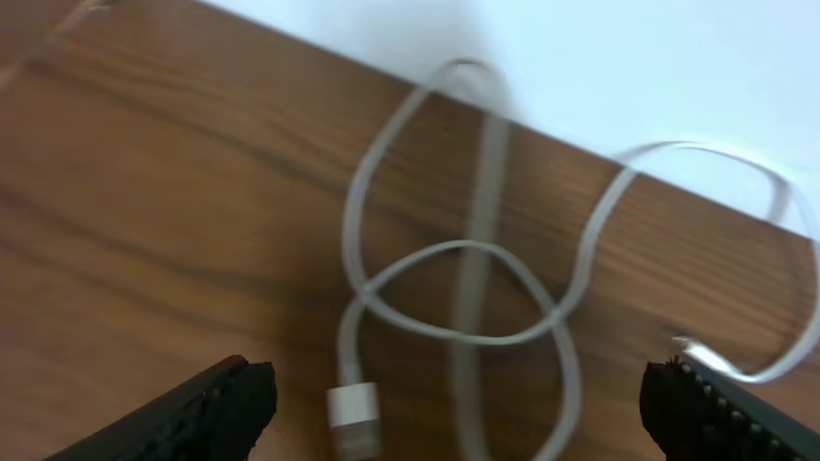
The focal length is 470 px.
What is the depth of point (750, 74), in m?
0.191
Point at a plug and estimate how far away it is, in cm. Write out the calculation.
Pixel: (352, 399)
Endpoints: (330, 426), (379, 420)
Size in pixels = √((379 − 330)² + (426 − 420)²) = 49 px
Actual size ≈ 1.8 cm
Distance from the camera = focal length × actual size ÷ size in pixels = 470 × 1.8 ÷ 49 = 17.3 cm
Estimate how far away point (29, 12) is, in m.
0.221
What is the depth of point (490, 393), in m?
0.192
